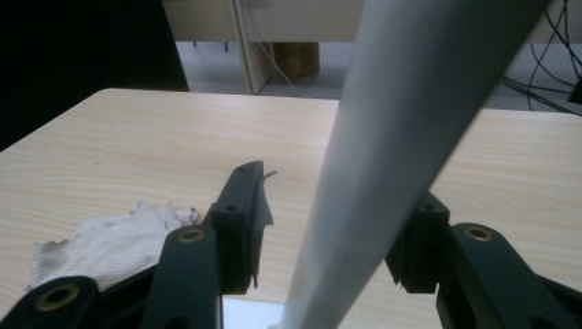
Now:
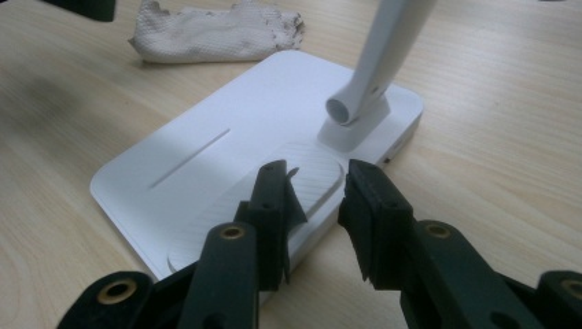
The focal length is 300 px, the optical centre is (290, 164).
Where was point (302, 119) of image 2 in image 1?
out of view
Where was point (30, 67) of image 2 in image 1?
out of view
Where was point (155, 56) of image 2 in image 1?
hidden
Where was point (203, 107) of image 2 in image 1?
out of view
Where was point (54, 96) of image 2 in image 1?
out of view
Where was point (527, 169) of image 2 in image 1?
out of view
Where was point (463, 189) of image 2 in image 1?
out of view
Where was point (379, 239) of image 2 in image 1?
on the gripper
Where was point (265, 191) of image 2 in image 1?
on the gripper
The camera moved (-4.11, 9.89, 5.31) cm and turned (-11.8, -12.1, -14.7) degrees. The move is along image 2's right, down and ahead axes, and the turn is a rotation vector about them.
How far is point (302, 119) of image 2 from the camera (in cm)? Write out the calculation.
Same point in image 1: out of view, so can't triangulate
Estimated depth ≈ 18.2 cm
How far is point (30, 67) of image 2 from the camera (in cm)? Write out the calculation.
Same point in image 1: out of view, so can't triangulate
Estimated depth ≈ 27.4 cm
